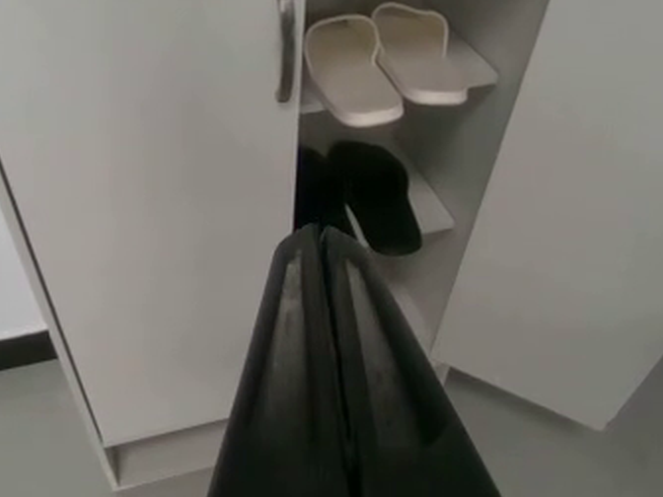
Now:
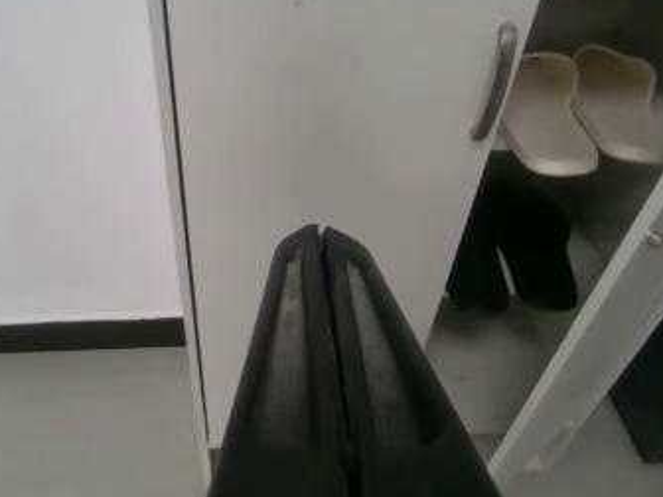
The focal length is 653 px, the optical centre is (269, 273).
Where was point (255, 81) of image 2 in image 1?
[55, 72]
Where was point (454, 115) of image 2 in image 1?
[259, 82]
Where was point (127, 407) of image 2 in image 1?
[23, 424]
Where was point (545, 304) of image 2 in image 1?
[396, 251]
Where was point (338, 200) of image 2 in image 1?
[171, 183]
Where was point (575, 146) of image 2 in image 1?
[382, 97]
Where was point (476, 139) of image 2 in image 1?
[281, 101]
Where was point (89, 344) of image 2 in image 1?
out of view
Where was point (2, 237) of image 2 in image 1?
out of view
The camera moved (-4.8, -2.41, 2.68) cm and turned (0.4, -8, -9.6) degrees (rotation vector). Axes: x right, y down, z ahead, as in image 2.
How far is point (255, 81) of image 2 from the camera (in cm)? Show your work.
Match in image 1: (55, 72)
Lens distortion: small
Without the rotation = (55, 72) rotated by (-0.4, 8, 9.6) degrees = (186, 59)
Parallax in x = 186 - 255 = -69 px
Pixels from centre = 186 - 269 = -83 px
Depth = (focal length · move right - pixels from centre · move ahead) / parallax = (653 · (-4.8) - (-83) · 2.68) / (-69) = (-3134.4 - (-222.44)) / (-69) = -2911.96 / (-69) = 42.2 cm
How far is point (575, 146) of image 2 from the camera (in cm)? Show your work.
Match in image 1: (382, 97)
Lens distortion: small
Without the rotation = (382, 97) rotated by (-0.4, 8, 9.6) degrees = (507, 125)
Parallax in x = 507 - 575 = -68 px
Pixels from centre = 507 - 269 = 238 px
Depth = (focal length · move right - pixels from centre · move ahead) / parallax = (653 · (-4.8) - 238 · 2.68) / (-68) = (-3134.4 - 637.84) / (-68) = -3772.24 / (-68) = 55.5 cm
